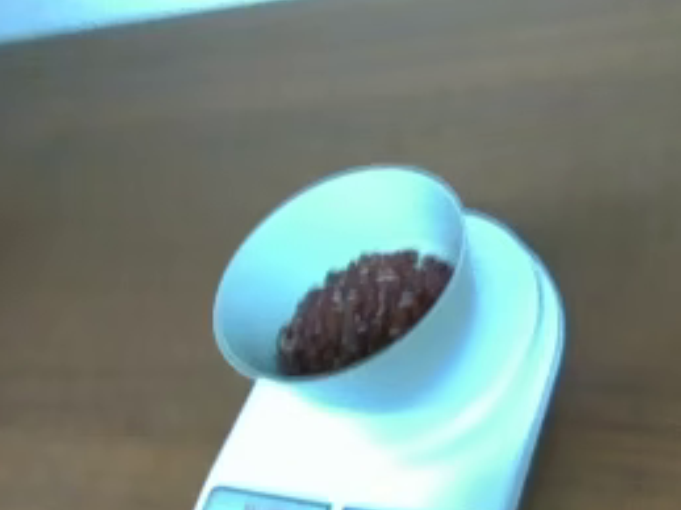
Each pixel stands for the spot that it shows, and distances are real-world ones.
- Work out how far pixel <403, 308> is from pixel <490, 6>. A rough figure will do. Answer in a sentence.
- They're about 33 centimetres apart.
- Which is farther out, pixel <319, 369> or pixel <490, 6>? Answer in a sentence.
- Pixel <490, 6> lies farther out.
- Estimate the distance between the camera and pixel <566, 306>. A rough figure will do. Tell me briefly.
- Approximately 42 centimetres.
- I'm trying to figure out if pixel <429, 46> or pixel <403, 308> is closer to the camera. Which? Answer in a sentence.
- Pixel <403, 308> is nearer.
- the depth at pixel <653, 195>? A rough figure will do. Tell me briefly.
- Looks like 44 centimetres.
